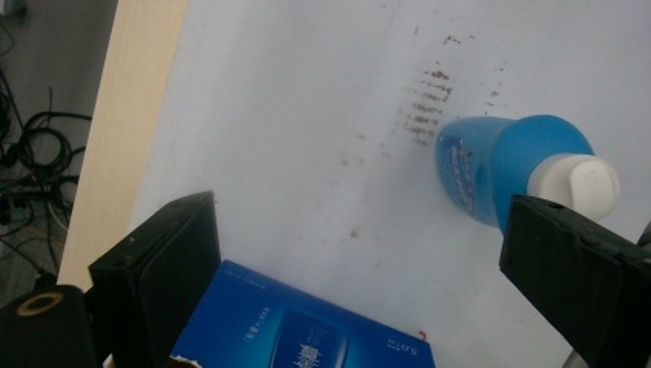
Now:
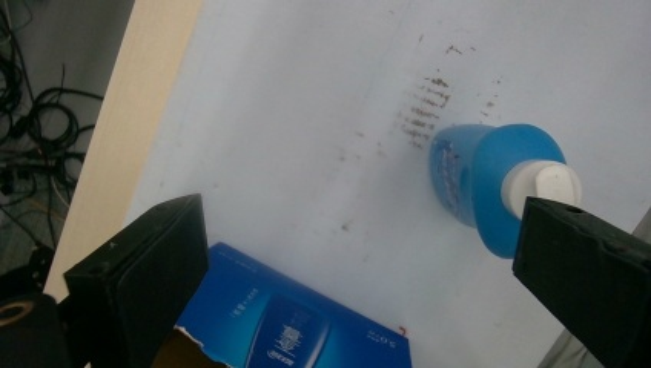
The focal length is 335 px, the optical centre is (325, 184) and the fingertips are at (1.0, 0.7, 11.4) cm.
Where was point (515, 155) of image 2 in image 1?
[539, 150]
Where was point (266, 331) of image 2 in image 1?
[282, 353]
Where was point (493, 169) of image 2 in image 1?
[515, 166]
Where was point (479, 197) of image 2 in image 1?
[502, 196]
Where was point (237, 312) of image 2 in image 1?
[250, 335]
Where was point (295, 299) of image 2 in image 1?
[309, 314]
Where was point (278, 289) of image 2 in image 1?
[291, 304]
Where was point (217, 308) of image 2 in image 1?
[228, 334]
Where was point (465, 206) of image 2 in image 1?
[484, 205]
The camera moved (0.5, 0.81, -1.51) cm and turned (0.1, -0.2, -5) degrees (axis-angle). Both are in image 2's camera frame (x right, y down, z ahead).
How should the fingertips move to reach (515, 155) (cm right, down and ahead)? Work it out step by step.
In image 1: (539, 150)
Lens distortion: small
With the camera's turn undone = (539, 150) rotated by (-0.1, 0.2, 5) degrees = (543, 169)
Shift in x = 543 - 515 = 28 px
Pixels from centre = 543 - 325 = 218 px
Depth = (focal length × move right - pixels from centre × move ahead) / shift = (335 × 0.5 - 218 × (-1.51)) / 28 = (167.5 - (-329.18)) / 28 = 496.68 / 28 = 17.7 cm
Right of the camera = (x - centre x) × depth / focal length = (515 - 325) × 17.7 / 335 = 10.0 cm
Down from the camera = (y - centre y) × depth / focal length = (155 - 184) × 17.7 / 335 = -1.5 cm
Offset = (right, down, depth) - fingertips = (10.0, -1.5, 17.7) - (1.0, 0.7, 11.4) = (9.0, -2.2, 6.3) cm
Would closing now pinch that exact spot? no
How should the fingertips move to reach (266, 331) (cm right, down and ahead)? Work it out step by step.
In image 1: (282, 353)
Lens distortion: small
With the camera's turn undone = (282, 353) rotated by (-0.1, 0.2, 5) degrees = (269, 349)
Shift in y = 349 - 331 = 18 px
Pixels from centre = 349 - 184 = 165 px
Depth = (focal length × move down - pixels from centre × move ahead) / shift = (335 × 0.81 - 165 × (-1.51)) / 18 = (271.35 - (-249.15)) / 18 = 520.5 / 18 = 28.9 cm
Right of the camera ≈ -5.2 cm
Down from the camera ≈ 12.9 cm
Offset = (right, down, depth) - fingertips = (-5.2, 12.9, 28.9) - (1.0, 0.7, 11.4) = (-6.2, 12.2, 17.5) cm
Would closing now pinch that exact spot? no
